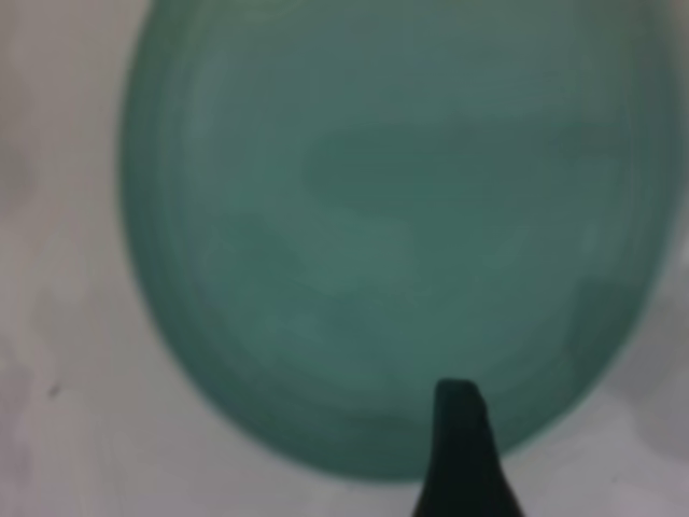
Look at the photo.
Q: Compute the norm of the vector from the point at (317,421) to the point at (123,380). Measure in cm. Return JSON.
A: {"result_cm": 11.0}
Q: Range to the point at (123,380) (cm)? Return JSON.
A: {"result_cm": 30.4}
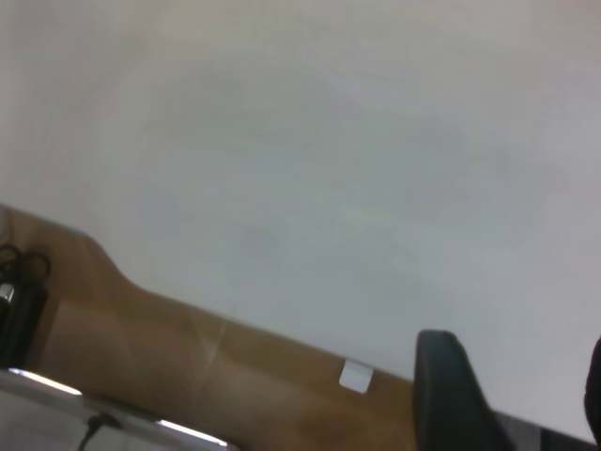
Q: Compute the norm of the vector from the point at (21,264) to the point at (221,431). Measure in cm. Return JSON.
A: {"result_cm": 59.7}
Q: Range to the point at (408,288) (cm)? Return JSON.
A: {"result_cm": 40.9}
